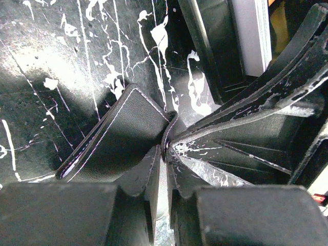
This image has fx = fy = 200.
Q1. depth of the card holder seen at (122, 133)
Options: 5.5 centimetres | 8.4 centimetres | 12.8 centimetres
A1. 12.8 centimetres

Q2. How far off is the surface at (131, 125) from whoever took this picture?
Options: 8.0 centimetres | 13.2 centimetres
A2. 13.2 centimetres

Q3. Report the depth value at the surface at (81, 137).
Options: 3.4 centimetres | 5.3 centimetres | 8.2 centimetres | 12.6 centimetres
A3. 12.6 centimetres

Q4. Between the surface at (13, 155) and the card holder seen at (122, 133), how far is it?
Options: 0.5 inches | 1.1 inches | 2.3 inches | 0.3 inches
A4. 2.3 inches

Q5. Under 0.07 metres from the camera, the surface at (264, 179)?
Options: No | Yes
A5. No

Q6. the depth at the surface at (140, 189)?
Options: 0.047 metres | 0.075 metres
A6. 0.075 metres

